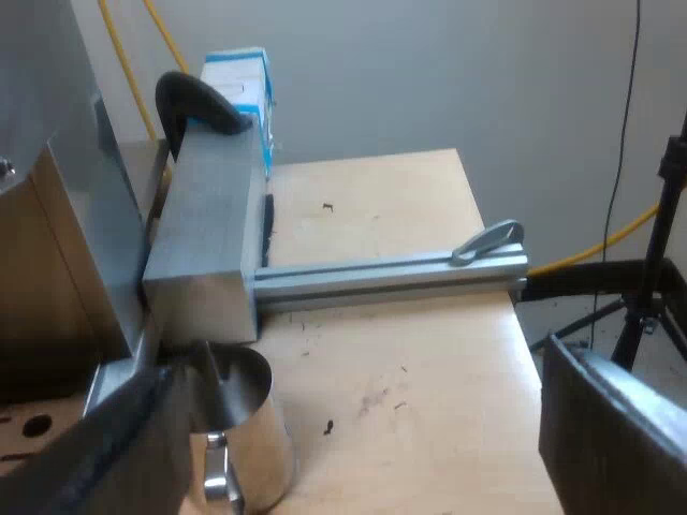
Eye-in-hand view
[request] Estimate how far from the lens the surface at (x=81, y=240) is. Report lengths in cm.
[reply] 41.8
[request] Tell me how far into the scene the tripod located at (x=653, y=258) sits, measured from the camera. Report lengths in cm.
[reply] 91.0
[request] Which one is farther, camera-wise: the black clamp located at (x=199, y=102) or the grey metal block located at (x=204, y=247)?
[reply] black clamp
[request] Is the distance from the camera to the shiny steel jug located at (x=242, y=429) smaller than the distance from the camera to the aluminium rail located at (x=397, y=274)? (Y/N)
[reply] Y.
